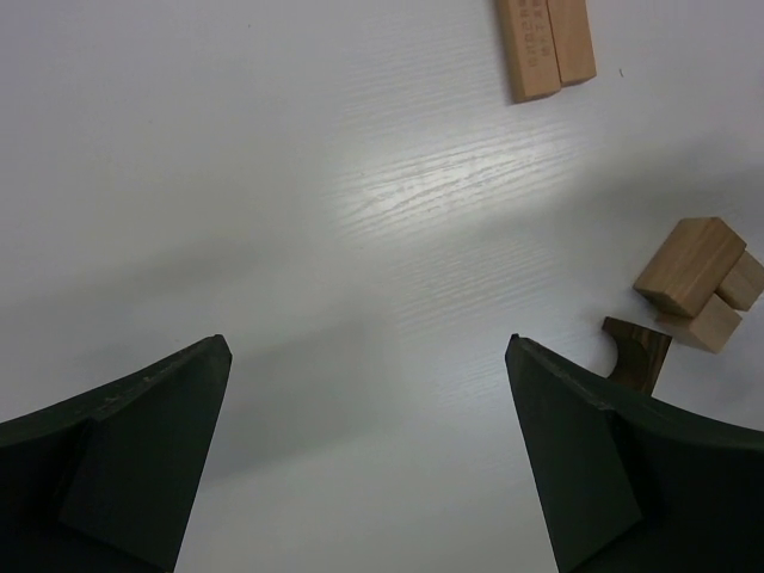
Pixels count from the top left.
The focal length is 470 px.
Q: Is the gripper going to be short of the tan cube at column 707, row 331 even after moving 10 centimetres in the direction it points? (yes/no)
A: No.
Q: To center the gripper on the tan cube at column 707, row 331, go left or right?
A: Right.
